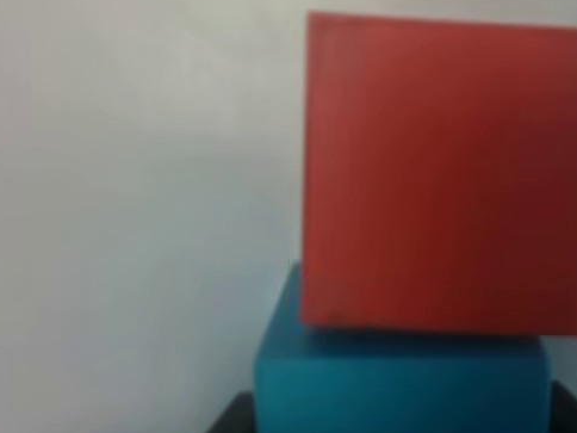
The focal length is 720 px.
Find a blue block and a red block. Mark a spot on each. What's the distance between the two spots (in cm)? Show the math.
Blue block: pixel (388, 427), depth: about 10.0 cm
Red block: pixel (463, 138), depth: about 9.0 cm
Difference across the image: about 4.0 cm
Depth difference = 10.0 - 9.0 = 1.0 cm
Total distance = sqrt(difference across the image^2 + depth difference^2) = sqrt(4.0^2 + 1.0^2) = 4.1 cm
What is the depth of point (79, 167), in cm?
13.2
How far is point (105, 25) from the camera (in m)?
0.128
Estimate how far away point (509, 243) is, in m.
0.094
